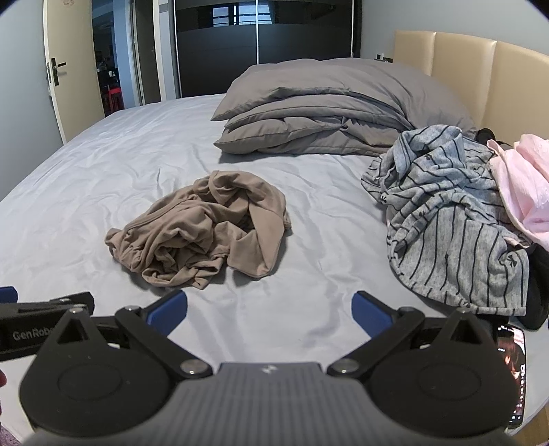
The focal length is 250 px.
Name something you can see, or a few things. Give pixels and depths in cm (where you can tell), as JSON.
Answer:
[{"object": "grey striped garment", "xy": [453, 220], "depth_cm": 29.2}, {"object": "phone", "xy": [513, 371]}, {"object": "beige headboard", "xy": [480, 75]}, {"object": "pale sheet", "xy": [86, 189], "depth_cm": 53.5}, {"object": "crumpled tan garment", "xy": [202, 226], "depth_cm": 31.3}]

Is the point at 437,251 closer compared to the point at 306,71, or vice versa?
the point at 437,251

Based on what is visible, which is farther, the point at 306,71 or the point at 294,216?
the point at 306,71

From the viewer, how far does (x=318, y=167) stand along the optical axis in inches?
23.23

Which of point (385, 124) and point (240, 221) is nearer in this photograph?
point (240, 221)

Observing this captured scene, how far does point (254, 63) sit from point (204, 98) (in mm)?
1152

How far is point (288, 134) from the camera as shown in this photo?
60.6cm

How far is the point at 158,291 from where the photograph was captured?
1.022ft

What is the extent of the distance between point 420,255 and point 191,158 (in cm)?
56.0

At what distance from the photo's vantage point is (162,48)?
182.0cm

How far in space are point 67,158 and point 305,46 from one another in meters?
2.19

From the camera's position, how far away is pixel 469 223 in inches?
10.46

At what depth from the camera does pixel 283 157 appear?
632 millimetres

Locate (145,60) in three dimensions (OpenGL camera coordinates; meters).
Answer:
(-1.903, 2.594, -2.918)

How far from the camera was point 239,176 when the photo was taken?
15.01 inches

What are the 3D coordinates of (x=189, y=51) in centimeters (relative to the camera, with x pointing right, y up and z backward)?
(-77.6, 170.7, -191.8)

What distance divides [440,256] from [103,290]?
480 mm

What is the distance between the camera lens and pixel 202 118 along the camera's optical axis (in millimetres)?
943
